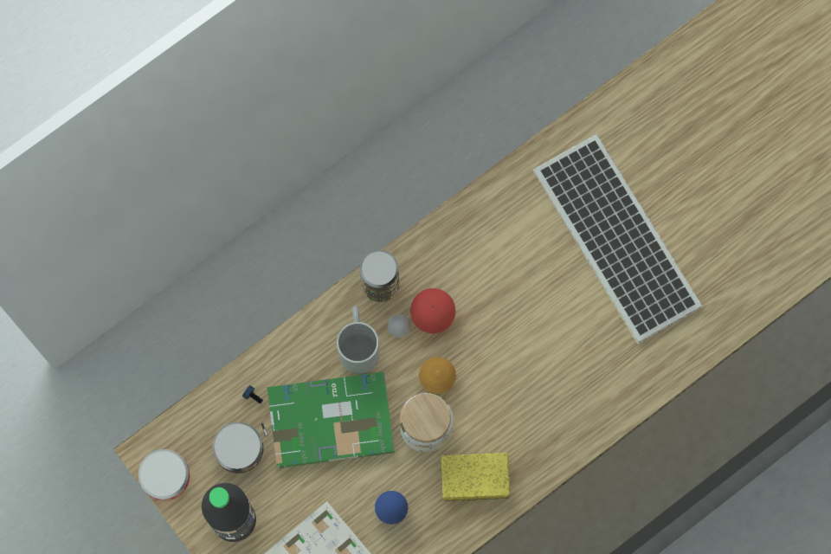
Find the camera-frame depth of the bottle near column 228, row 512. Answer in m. 3.71 m
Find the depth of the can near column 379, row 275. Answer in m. 3.90 m
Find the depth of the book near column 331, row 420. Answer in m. 3.95 m
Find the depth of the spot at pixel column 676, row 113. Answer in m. 4.09 m
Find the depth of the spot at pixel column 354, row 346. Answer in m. 4.00 m
